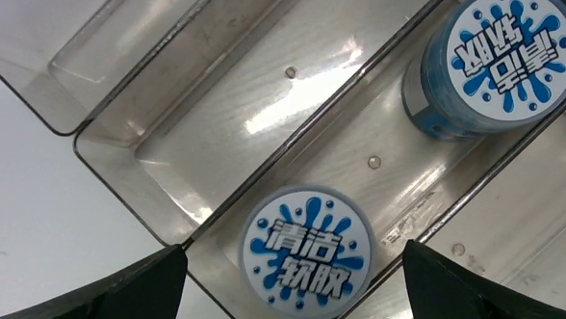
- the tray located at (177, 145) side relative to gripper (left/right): left
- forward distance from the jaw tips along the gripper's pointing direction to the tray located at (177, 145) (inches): 4.2
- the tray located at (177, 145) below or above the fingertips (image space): above
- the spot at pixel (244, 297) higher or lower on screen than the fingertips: lower
